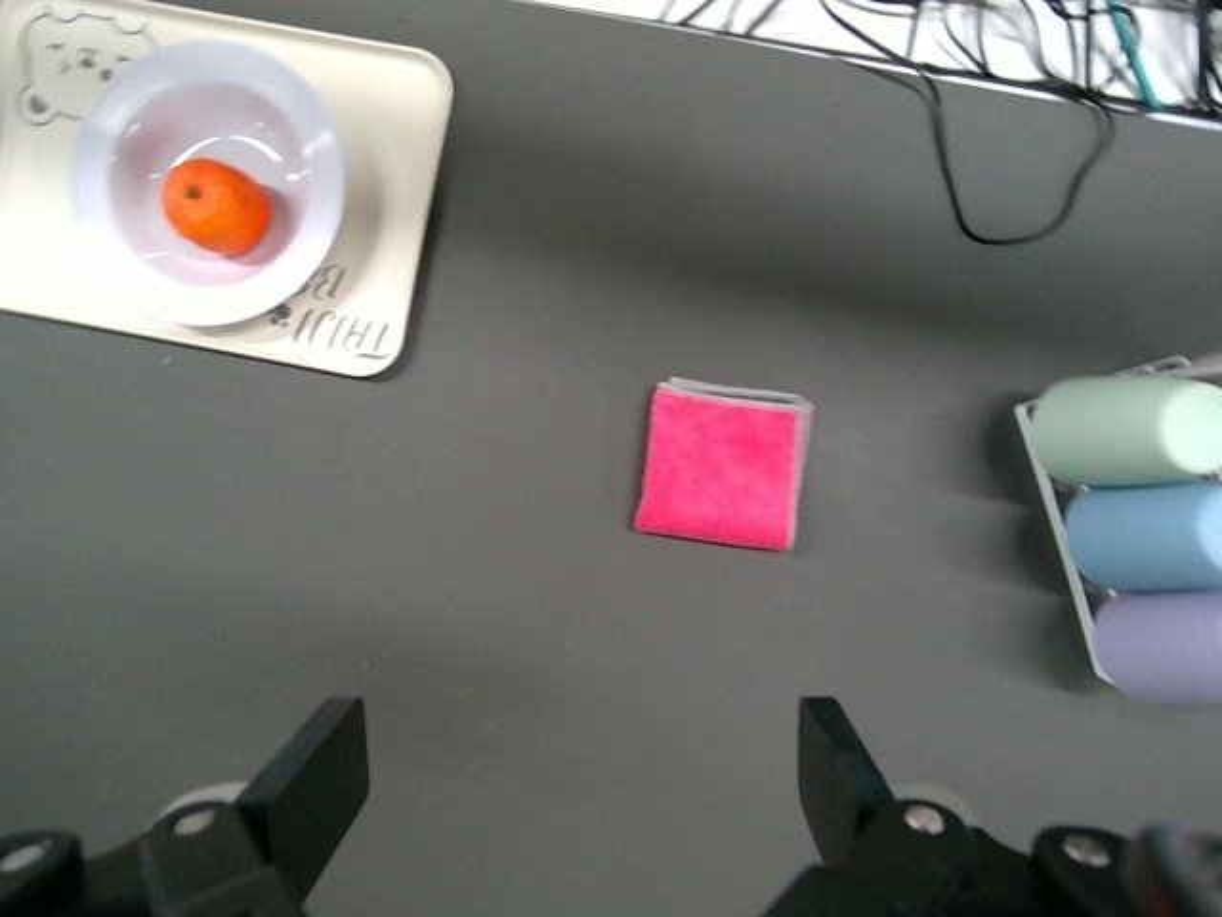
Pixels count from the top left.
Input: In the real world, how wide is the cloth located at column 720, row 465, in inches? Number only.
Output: 4.8
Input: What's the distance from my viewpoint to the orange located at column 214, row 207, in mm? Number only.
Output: 544
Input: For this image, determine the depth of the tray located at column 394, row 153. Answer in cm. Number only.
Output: 59.2
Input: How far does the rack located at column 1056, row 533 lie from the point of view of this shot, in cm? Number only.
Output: 55.2
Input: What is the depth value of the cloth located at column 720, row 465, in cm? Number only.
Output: 56.6
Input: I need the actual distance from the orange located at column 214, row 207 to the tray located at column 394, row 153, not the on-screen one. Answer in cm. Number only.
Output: 14.2
